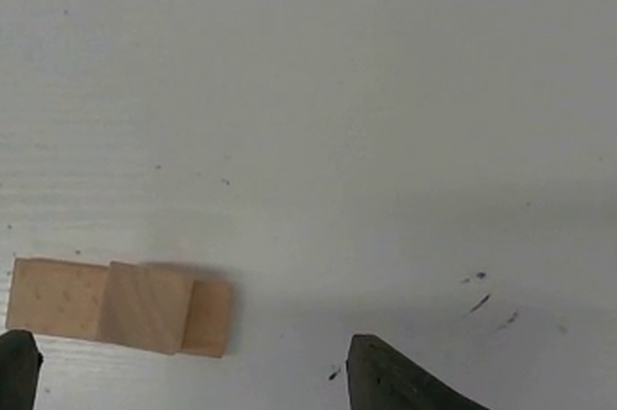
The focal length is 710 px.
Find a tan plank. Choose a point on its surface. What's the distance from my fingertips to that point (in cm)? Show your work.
Where the fingertips would meet: pixel (189, 350), depth ≈ 14.9 cm
Tan plank: pixel (147, 299), depth ≈ 25.5 cm
Ahead = object depth − fingertip depth = 25.5 − 14.9 = 10.6 cm
Right of the fingertips ≈ -1.9 cm
Down from the fingertips ≈ -0.5 cm
Straight-line distance = √(ahead² + right² + down²) = √(10.6² + (-1.9)² + (-0.5)²) = 10.8 cm
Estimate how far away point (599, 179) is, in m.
0.29
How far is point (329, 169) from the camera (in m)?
0.30
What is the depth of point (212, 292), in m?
0.29
